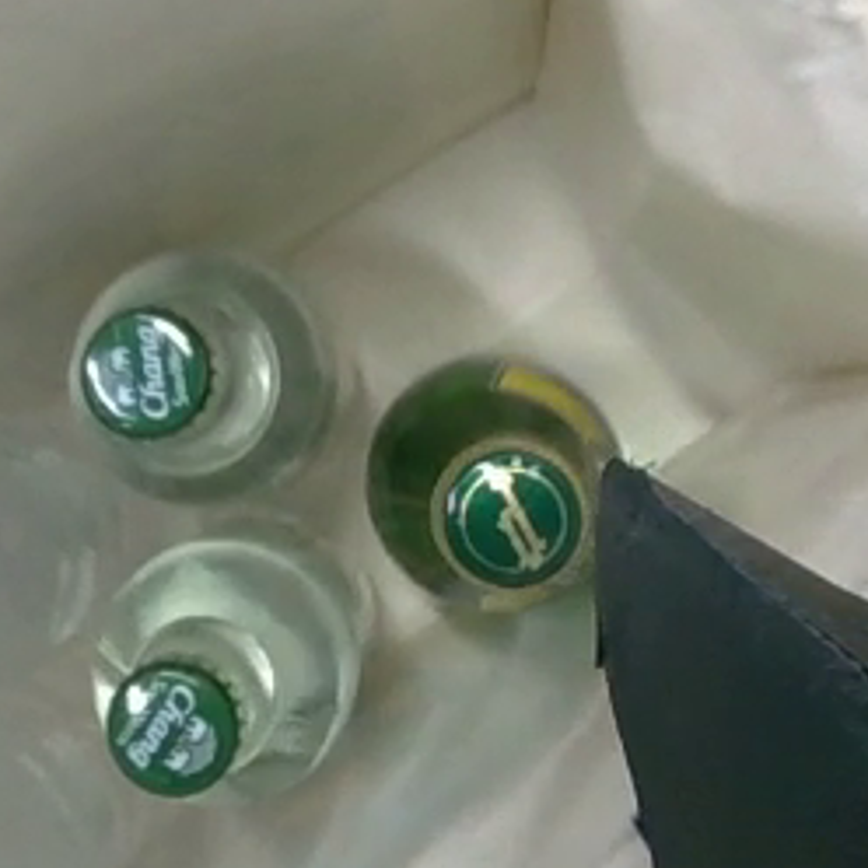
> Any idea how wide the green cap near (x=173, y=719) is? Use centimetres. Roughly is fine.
About 3 cm.
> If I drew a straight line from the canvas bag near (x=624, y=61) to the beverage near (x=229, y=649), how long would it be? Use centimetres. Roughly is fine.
About 15 cm.
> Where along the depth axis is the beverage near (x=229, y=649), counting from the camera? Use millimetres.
About 295 mm.
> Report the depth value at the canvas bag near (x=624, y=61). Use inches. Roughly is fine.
About 11 in.
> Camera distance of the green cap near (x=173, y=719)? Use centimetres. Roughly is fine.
About 27 cm.
